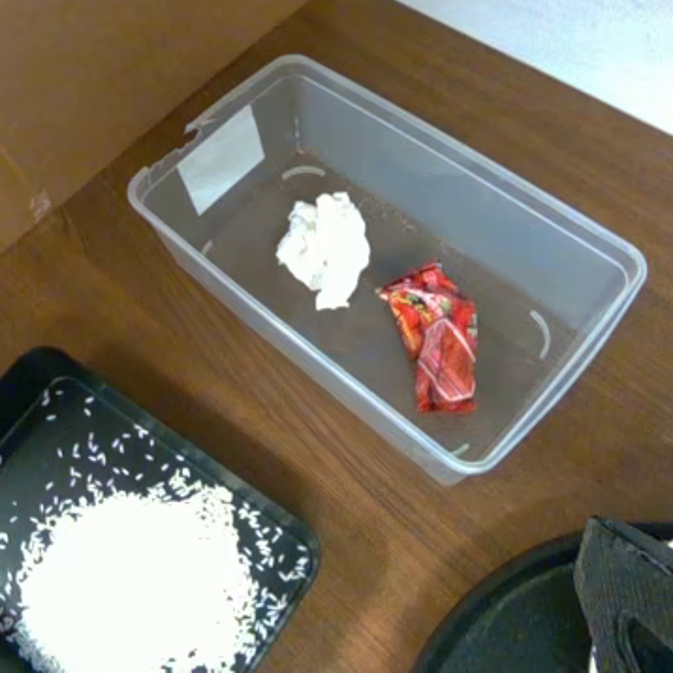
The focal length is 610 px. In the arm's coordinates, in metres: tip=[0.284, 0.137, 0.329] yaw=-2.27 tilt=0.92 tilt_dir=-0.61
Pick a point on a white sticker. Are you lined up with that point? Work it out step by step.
White sticker: pixel (230, 153)
Going straight down, the gripper lands at: (341, 619)
Gap right in the picture: about -0.080 m
Gap up in the picture: about 0.345 m
Picture right, in the arm's axes = (cos(yaw), sin(yaw)) = (cos(-2.27), sin(-2.27)) = (-0.644, -0.765)
Picture up, in the arm's axes = (-sin(yaw), cos(yaw)) = (0.765, -0.644)
Move = gap right * picture right + gap up * picture up = -0.080 * (-0.644, -0.765) + 0.345 * (0.765, -0.644) = (0.315, -0.161) m
Goal = tip + move = (0.284, 0.137) + (0.315, -0.161) = (0.599, -0.024) m
Length of the move = sqrt(0.315^2 + (-0.161)^2) = 0.354 m
Lined up (within 0.02 m)? 0.354 >= 0.02, so no
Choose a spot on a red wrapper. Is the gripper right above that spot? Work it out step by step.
Red wrapper: pixel (433, 313)
Going straight down, the gripper lands at: (341, 619)
Gap right in the picture: about 0.073 m
Gap up in the picture: about 0.205 m
Picture right, in the arm's axes = (cos(yaw), sin(yaw)) = (cos(-2.27), sin(-2.27)) = (-0.644, -0.765)
Picture up, in the arm's axes = (-sin(yaw), cos(yaw)) = (0.765, -0.644)
Move = gap right * picture right + gap up * picture up = 0.073 * (-0.644, -0.765) + 0.205 * (0.765, -0.644) = (0.110, -0.188) m
Goal = tip + move = (0.284, 0.137) + (0.110, -0.188) = (0.394, -0.051) m
Length of the move = sqrt(0.110^2 + (-0.188)^2) = 0.218 m
Lined up (within 0.02 m)? 0.218 >= 0.02, so no
